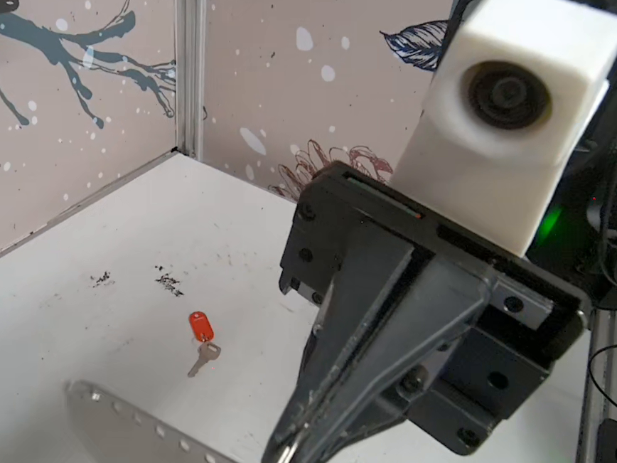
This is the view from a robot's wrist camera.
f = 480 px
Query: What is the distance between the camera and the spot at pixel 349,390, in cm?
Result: It's 13.7 cm away.
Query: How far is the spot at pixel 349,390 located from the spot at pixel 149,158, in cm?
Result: 83.9 cm or so.
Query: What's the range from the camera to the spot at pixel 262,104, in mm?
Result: It's roughly 859 mm from the lens.
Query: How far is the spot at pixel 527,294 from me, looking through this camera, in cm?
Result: Approximately 17.5 cm.
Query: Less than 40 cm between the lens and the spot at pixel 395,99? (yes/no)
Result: No
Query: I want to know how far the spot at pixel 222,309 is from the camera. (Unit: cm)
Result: 61.4 cm.
